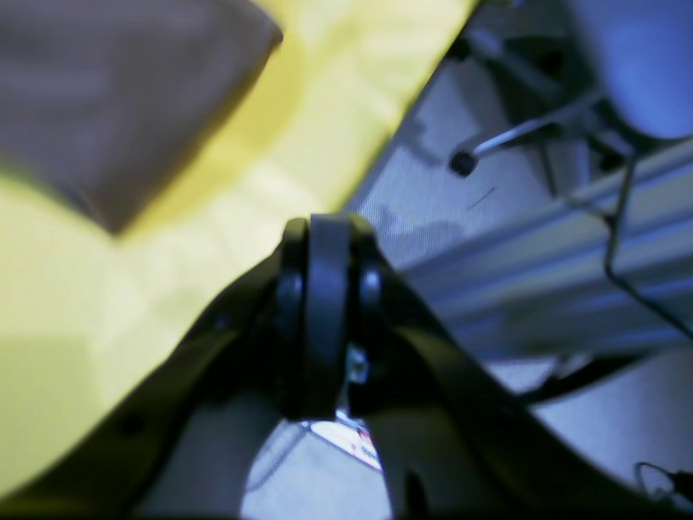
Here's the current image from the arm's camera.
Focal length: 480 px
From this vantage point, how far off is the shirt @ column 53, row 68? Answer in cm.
22.4 cm from the camera.
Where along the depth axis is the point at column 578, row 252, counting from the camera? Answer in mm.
222 mm or so.
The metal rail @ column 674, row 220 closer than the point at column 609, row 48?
yes
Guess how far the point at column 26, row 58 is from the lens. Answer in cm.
About 22.1 cm from the camera.
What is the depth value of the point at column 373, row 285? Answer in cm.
Roughly 9.5 cm from the viewpoint.
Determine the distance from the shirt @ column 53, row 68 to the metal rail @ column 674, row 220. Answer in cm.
27.9 cm or so.
